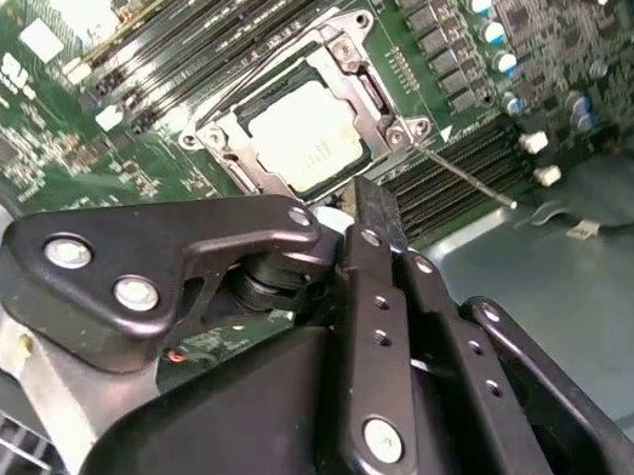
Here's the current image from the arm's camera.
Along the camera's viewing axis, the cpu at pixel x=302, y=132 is 8.6 inches out.
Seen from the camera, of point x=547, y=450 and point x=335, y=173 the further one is point x=335, y=173.
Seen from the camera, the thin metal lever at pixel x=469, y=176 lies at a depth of 9.4 inches.
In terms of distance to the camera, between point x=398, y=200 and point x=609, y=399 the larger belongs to point x=398, y=200.
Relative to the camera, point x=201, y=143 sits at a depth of 8.9 inches.
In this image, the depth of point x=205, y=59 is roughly 8.0 inches.
